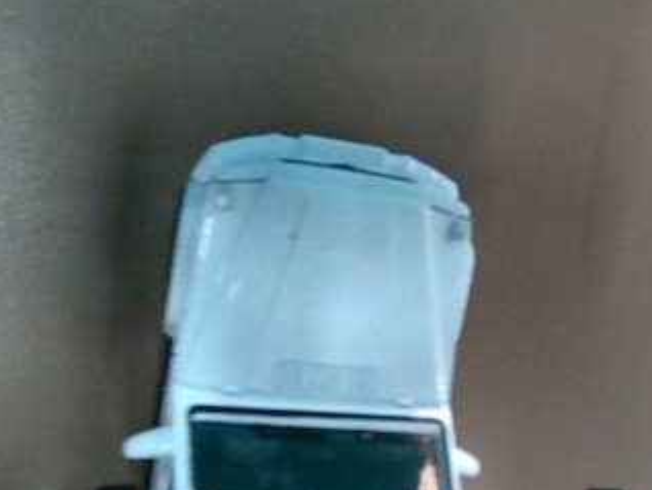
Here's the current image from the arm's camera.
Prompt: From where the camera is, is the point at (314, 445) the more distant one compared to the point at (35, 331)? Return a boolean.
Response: false

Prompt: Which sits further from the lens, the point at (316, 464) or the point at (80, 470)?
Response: the point at (80, 470)

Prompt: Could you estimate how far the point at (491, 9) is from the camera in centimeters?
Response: 15.3 centimeters

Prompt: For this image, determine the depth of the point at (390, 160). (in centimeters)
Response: 13.4 centimeters

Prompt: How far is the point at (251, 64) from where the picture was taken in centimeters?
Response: 14.8 centimeters

